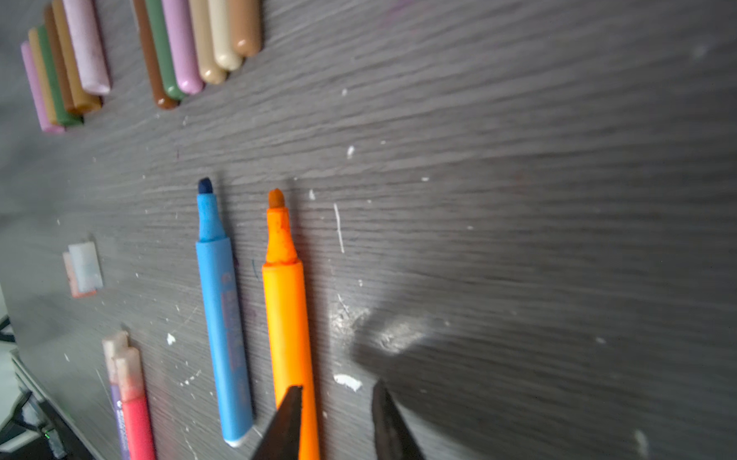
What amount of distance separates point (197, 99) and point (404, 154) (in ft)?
0.336

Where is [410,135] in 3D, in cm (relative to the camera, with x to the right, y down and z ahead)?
(1.2, -2.6, 8.4)

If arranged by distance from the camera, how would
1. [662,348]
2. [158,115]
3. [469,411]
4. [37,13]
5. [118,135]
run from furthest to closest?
[37,13] > [118,135] > [158,115] > [469,411] > [662,348]

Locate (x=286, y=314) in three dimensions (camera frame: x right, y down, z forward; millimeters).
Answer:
(-30, 29, 99)

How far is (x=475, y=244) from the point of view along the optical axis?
0.081 metres

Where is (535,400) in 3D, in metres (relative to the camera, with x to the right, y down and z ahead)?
(0.045, 0.043, 0.079)

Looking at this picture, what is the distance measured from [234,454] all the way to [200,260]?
0.386ft

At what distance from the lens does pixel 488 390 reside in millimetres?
85

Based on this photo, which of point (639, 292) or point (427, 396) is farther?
point (427, 396)

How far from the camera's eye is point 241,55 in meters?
0.100

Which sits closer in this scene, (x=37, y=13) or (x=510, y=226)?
(x=510, y=226)

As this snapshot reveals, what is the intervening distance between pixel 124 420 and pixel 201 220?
199 millimetres

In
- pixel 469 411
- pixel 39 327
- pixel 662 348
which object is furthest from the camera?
pixel 39 327

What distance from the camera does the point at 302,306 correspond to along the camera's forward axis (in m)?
0.103

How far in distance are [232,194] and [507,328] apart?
116 mm

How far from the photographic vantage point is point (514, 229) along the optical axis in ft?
0.250

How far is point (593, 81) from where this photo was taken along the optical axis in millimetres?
66

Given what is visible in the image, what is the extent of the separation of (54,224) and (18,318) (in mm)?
362

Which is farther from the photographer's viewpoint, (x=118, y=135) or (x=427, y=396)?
(x=118, y=135)

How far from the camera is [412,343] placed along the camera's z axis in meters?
0.093

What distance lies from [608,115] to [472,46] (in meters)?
0.033

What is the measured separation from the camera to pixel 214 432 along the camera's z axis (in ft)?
0.526

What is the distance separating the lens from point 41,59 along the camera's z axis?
0.173 metres
